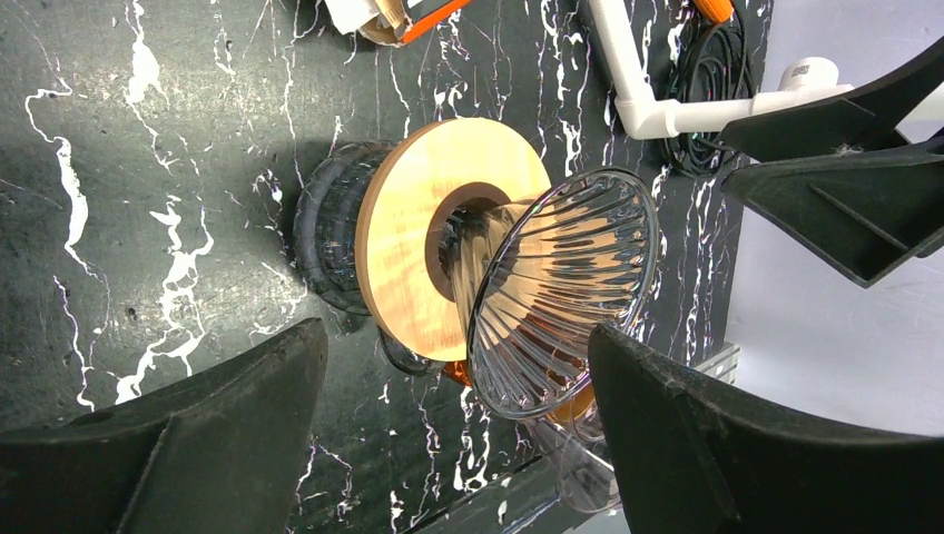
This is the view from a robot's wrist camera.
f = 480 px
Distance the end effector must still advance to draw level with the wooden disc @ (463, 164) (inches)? 3.9 in
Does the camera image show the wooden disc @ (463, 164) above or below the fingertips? above
